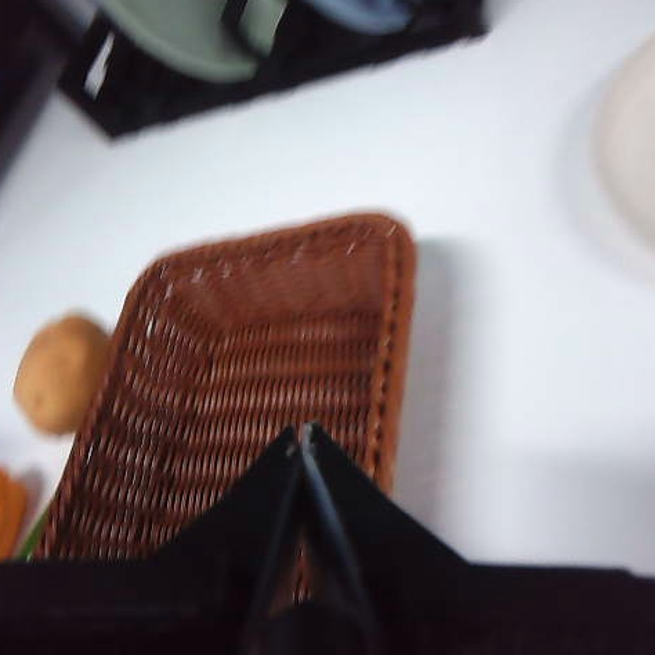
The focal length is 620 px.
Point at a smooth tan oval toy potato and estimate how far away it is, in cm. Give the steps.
Location: (65, 357)
Edges: (35, 426), (85, 318)
Span in pixels = sqrt((85 - 35)^2 + (426 - 318)^2) = 119 px
Physical span: about 8.2 cm
Distance = focal length * physical span / span in pixels = 620 * 8.2 / 119 = 42.7 cm
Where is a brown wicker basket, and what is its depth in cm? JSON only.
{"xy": [246, 337], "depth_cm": 40.9}
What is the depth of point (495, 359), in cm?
32.8
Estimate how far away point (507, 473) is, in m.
0.296
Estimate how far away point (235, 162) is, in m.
0.538
